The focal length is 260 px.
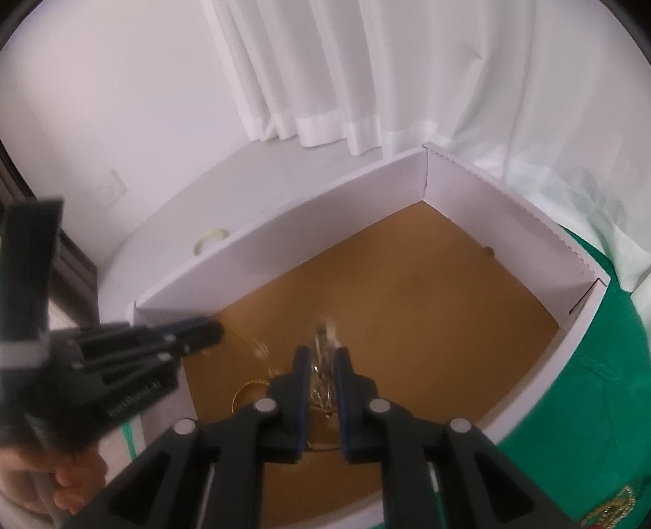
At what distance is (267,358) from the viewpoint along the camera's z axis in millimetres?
297

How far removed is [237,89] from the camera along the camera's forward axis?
649 mm

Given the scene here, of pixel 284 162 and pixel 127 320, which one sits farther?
pixel 284 162

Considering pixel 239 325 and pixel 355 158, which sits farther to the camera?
pixel 355 158

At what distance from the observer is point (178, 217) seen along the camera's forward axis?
0.597 meters

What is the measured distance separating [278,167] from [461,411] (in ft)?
2.053

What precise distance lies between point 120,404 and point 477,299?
1.145 feet

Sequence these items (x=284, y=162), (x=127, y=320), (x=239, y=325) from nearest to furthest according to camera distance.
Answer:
1. (x=127, y=320)
2. (x=239, y=325)
3. (x=284, y=162)

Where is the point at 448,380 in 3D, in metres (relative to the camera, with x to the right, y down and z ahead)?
(0.132, 0.121, 0.238)

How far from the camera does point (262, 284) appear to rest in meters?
0.367

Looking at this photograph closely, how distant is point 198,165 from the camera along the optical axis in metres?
0.716

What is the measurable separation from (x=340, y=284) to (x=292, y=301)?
0.219ft

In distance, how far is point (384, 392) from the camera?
0.246 metres

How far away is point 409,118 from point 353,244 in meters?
0.280

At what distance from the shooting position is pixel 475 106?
0.307 metres

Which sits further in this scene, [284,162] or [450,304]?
[284,162]

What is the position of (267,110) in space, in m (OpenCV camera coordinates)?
(-0.172, -0.469, 0.688)

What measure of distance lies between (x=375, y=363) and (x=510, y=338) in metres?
0.167

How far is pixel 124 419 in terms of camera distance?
71 mm

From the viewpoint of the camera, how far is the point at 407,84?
0.373 m

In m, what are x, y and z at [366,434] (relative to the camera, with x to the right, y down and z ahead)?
(0.012, 0.048, 0.063)

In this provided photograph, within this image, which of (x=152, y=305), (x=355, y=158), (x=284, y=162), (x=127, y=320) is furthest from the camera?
(x=284, y=162)

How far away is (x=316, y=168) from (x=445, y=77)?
0.353m
